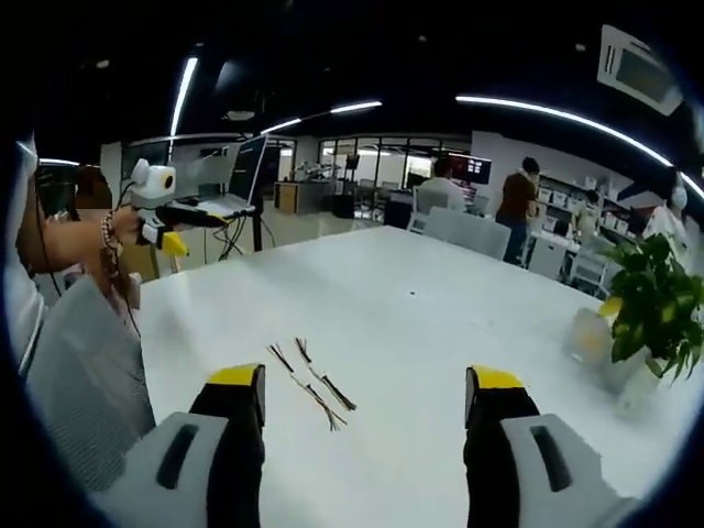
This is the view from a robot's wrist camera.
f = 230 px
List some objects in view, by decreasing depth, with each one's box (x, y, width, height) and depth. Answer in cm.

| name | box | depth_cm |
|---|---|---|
| computer monitor | [406, 172, 23, 17] | 491.4 |
| computer monitor | [466, 158, 26, 27] | 272.9 |
| white chair | [407, 187, 41, 46] | 236.6 |
| white chair | [528, 238, 38, 42] | 206.1 |
| white chair | [424, 208, 86, 52] | 99.0 |
| laptop | [197, 135, 70, 83] | 70.6 |
| computer monitor | [228, 135, 39, 69] | 69.9 |

